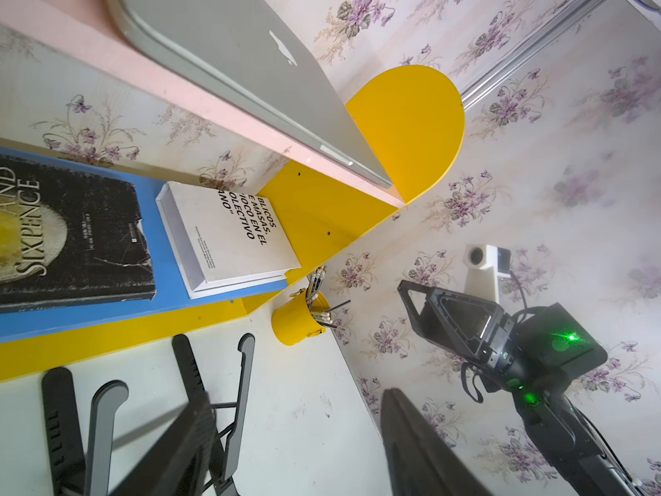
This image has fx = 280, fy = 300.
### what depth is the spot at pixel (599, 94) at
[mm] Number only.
681

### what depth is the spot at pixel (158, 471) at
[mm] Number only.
59

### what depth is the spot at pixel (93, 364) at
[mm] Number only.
351

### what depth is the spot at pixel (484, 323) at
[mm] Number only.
334

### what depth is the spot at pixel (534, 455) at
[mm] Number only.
727

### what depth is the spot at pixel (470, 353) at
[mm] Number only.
328

